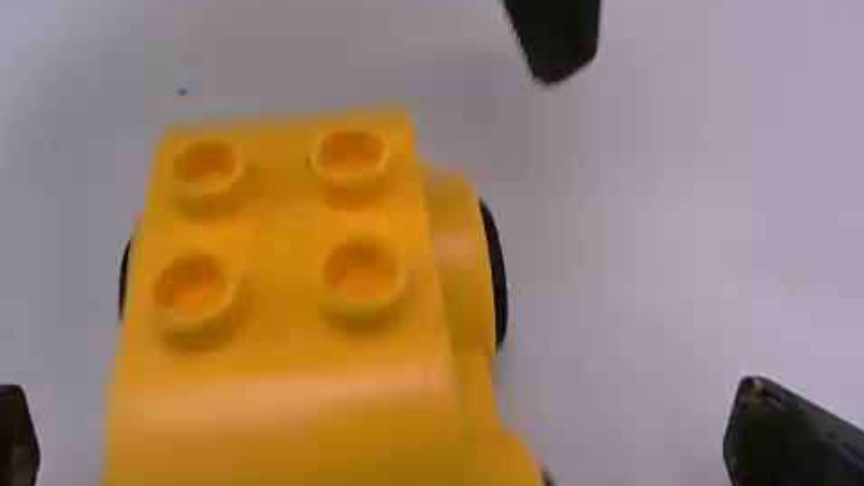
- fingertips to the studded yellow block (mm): 32
